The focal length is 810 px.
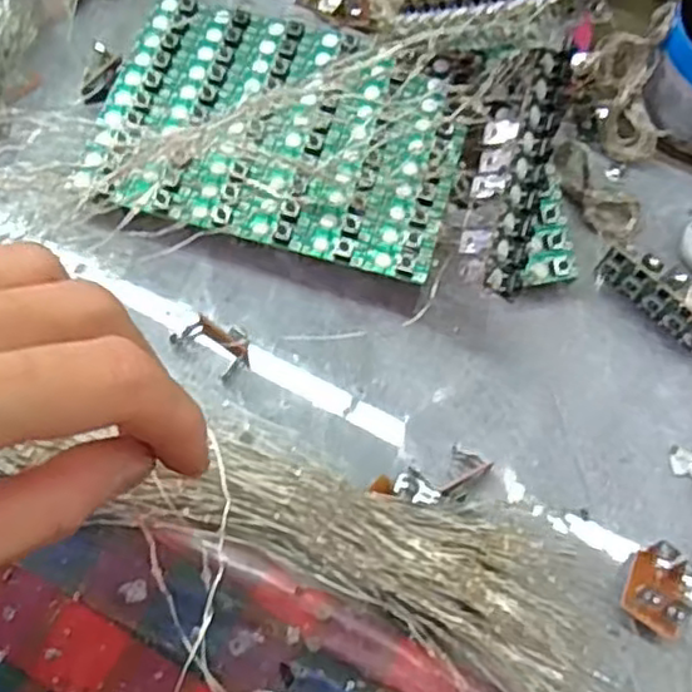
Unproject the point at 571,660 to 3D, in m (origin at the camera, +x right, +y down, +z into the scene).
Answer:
(0.064, 0.089, 0.232)

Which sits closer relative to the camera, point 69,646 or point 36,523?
point 36,523

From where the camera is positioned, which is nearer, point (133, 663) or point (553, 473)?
point (133, 663)

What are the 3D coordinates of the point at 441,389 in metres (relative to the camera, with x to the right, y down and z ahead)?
(0.033, 0.015, 0.279)

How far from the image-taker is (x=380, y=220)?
0.918 ft

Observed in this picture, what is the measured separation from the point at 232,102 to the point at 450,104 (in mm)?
81

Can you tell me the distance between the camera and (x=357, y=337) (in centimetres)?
28.4

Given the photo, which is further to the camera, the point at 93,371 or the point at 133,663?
the point at 133,663

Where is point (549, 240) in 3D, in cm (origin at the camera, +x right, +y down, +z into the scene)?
(7.2, -3.7, 28.2)

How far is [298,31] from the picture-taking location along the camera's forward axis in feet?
1.007

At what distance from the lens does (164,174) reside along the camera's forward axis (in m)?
0.285

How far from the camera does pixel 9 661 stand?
24.0 centimetres

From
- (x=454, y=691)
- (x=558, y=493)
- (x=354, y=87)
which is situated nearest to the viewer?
(x=454, y=691)

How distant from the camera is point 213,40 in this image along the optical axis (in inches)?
12.12

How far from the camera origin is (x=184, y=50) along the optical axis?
30.5 centimetres

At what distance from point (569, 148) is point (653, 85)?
46 millimetres

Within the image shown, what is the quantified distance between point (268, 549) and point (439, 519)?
53 mm

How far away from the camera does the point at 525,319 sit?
290mm

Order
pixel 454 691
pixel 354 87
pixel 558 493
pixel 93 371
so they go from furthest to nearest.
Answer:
pixel 354 87 > pixel 558 493 > pixel 454 691 > pixel 93 371

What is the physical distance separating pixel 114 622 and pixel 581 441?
0.527 ft

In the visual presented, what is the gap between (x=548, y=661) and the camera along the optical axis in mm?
231

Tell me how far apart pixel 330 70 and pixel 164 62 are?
2.47 inches
